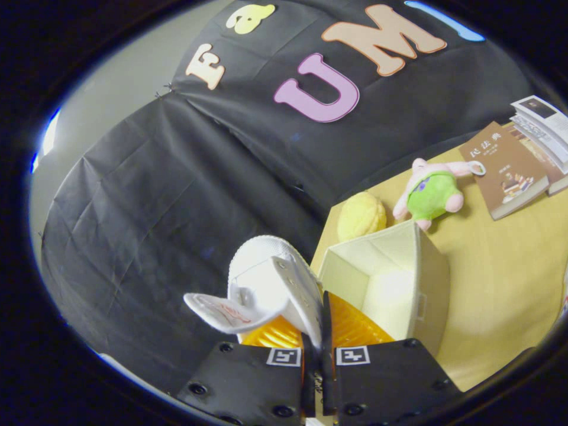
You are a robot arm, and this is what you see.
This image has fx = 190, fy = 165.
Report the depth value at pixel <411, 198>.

I'd say 14.5 inches.

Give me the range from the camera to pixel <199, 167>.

Approximately 34.8 inches.

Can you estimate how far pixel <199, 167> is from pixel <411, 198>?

It comes to 35.7 inches.

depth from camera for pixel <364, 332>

Pixel <364, 332> sits about 3.1 inches away.

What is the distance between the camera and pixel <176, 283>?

26.0 inches from the camera.

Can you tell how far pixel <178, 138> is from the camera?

Looks like 34.9 inches.

